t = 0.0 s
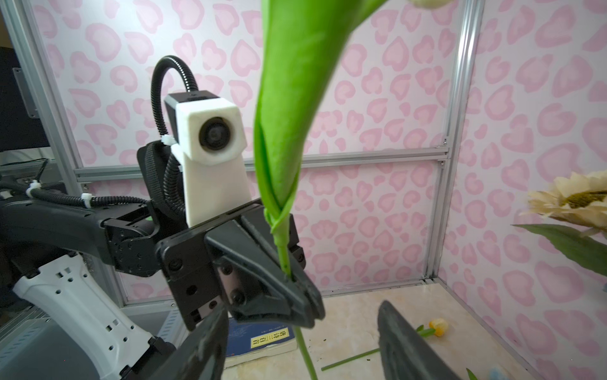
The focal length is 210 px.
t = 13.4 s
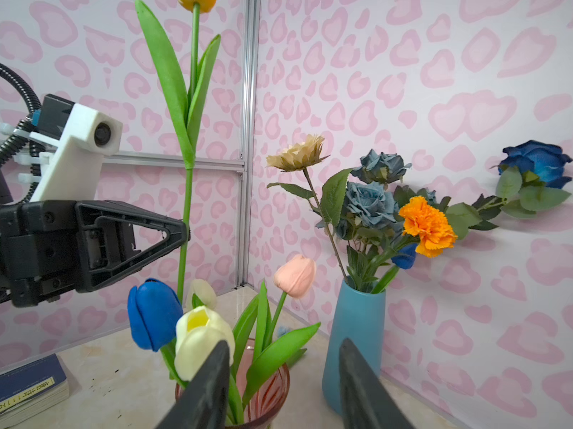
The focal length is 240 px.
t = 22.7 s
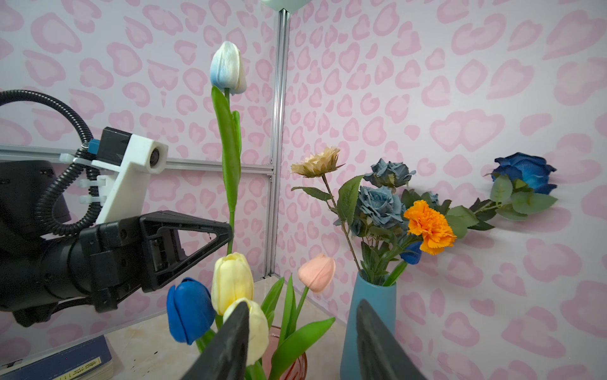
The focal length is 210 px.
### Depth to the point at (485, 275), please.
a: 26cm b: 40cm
b

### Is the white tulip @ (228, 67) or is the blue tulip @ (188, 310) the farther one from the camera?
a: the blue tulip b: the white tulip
b

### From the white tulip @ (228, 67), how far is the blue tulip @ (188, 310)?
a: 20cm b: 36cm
a

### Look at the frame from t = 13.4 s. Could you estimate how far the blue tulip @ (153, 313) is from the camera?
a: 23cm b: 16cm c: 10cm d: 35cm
b

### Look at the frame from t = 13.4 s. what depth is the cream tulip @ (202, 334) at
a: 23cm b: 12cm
b

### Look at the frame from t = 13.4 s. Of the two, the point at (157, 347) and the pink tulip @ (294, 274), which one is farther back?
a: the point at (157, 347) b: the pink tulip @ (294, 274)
b

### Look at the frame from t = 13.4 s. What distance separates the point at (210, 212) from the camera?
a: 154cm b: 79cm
b

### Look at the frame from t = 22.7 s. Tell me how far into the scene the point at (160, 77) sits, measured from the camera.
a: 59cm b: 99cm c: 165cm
a

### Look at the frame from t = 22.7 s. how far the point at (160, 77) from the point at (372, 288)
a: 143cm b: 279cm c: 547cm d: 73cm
d

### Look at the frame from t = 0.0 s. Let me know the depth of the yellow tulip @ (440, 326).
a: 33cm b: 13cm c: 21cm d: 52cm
d

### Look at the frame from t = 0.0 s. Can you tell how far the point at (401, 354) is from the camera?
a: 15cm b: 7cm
b

